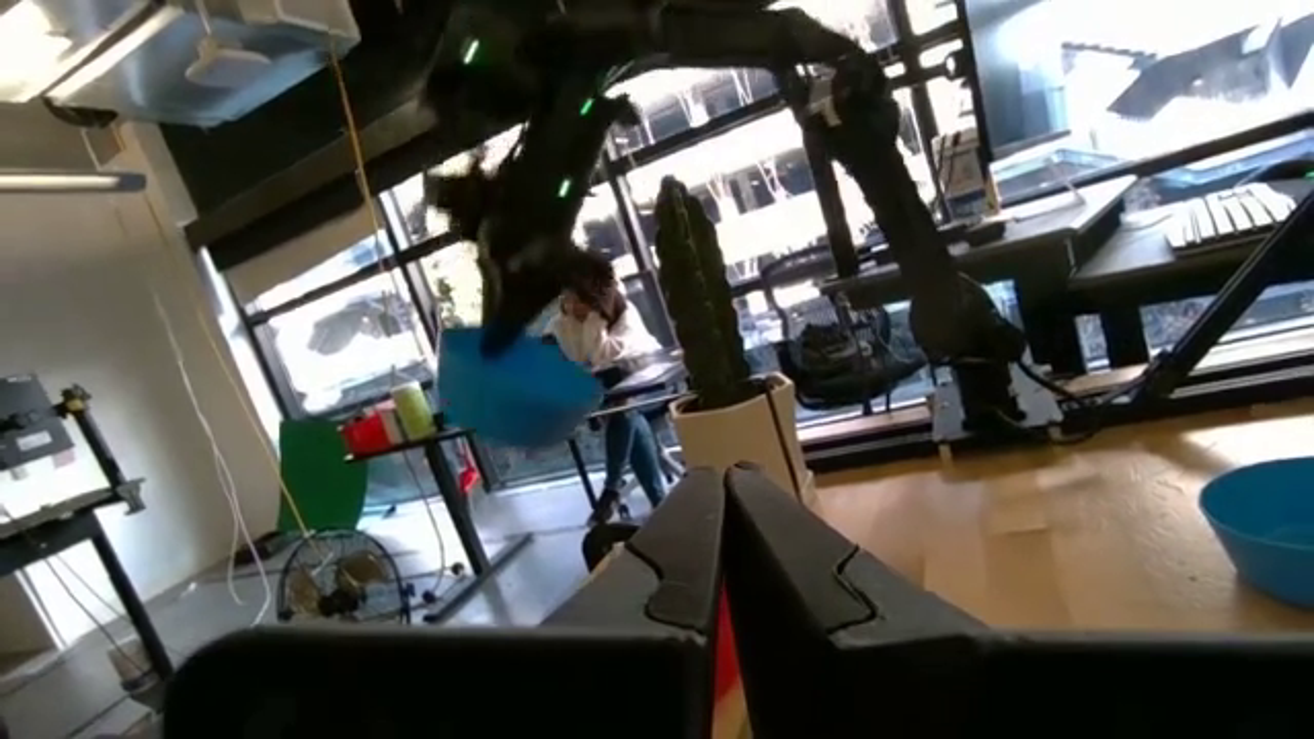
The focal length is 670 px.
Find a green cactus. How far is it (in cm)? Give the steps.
Location: (694, 286)
Edge pixels: (665, 300), (726, 284)
Apparent size = √((726 − 665)² + (300 − 284)²) = 63 px
Actual size ≈ 6.5 cm
Distance from the camera = focal length × actual size / apparent size = 670 × 6.5 / 63 = 69.1 cm
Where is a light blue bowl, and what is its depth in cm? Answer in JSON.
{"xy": [1257, 501], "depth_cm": 43.2}
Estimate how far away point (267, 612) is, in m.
3.263
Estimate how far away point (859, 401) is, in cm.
266.3
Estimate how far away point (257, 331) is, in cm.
428.1
